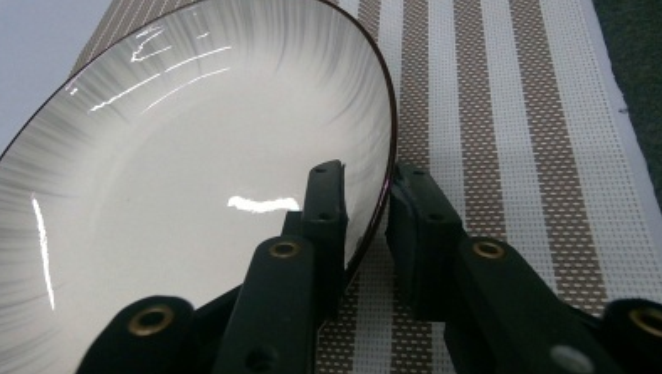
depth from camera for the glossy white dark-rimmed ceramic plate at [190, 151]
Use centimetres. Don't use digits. Seventeen centimetres.
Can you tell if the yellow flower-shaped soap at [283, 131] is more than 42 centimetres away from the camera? No yellow flower-shaped soap visible.
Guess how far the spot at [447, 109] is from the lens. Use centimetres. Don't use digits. Fourteen centimetres.
